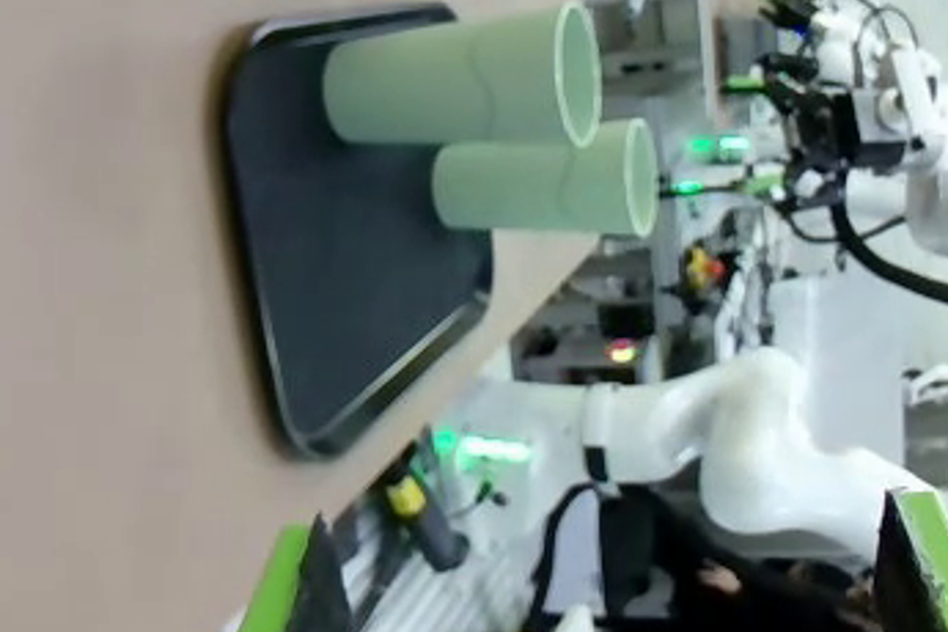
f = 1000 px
Q: To grasp the cup seen at (517, 78), what opening width is needed? Use centimetres. Digits only.
A: 6.9
Q: Could you tell me how long the cup seen at (517, 78) is in the real world? Use centimetres. Digits only.
A: 17.7
Q: Estimate depth: the cup seen at (517, 78). Use centimetres. Digits only.
A: 56.8
